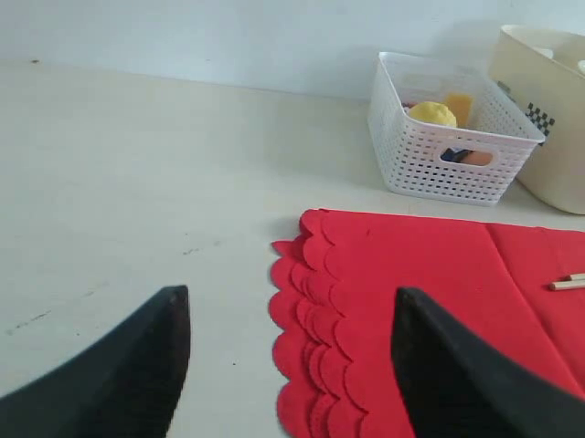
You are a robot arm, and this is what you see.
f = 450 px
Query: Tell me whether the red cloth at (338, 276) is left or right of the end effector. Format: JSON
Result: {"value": "right"}
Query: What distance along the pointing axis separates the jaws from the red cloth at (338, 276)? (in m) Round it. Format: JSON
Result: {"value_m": 0.22}
